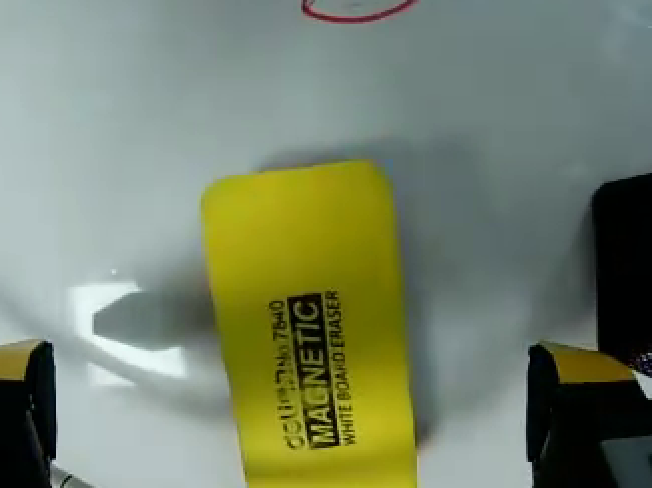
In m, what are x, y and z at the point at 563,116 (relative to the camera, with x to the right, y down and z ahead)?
(0.092, -0.044, 0.137)

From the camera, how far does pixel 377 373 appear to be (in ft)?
0.358

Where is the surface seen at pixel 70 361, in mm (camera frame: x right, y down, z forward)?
(-91, 47, 130)

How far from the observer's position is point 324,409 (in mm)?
108

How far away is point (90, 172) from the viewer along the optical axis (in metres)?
0.127

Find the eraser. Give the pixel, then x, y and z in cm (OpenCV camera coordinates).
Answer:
(312, 337), at (-0.3, 2.4, 10.7)

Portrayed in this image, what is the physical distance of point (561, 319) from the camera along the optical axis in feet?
0.462

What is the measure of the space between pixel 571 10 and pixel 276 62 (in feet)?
0.417

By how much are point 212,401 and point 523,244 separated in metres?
0.120

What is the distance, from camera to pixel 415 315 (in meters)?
0.137

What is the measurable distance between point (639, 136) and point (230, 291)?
17.2 cm

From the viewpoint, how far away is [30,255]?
12.7 centimetres

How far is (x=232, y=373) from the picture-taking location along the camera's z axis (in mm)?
107

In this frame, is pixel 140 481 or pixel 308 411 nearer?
pixel 308 411

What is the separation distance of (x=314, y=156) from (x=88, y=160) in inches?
3.08

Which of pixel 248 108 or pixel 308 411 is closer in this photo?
pixel 308 411

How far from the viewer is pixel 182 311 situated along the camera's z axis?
0.132 metres
